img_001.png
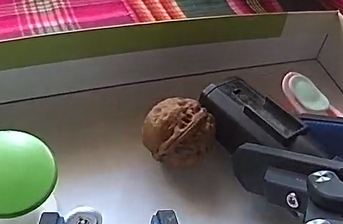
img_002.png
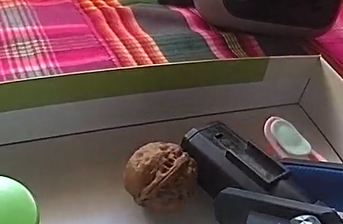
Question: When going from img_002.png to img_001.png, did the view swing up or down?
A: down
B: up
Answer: A

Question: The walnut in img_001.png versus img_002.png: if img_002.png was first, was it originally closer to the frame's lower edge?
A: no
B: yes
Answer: B

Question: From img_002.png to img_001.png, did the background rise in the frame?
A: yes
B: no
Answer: A

